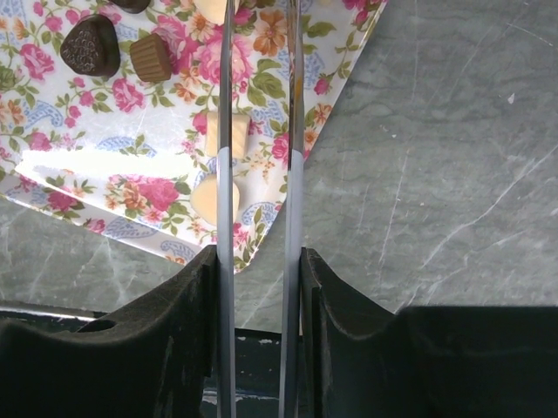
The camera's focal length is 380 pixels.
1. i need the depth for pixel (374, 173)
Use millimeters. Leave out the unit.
262
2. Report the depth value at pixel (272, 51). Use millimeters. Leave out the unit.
223
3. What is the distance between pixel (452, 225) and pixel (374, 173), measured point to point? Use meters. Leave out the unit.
0.076
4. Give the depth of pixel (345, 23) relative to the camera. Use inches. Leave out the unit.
8.6
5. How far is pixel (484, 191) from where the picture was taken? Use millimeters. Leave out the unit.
272
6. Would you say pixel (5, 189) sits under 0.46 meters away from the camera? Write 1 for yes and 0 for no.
1
